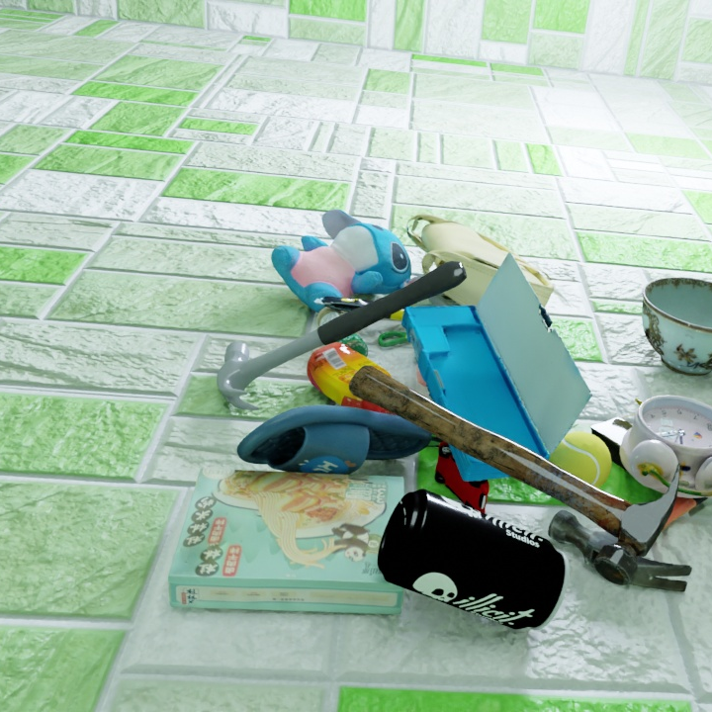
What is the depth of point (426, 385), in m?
1.034
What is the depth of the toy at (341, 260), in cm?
125.9
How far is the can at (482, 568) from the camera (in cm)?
75.8
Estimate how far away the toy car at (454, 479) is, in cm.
92.3
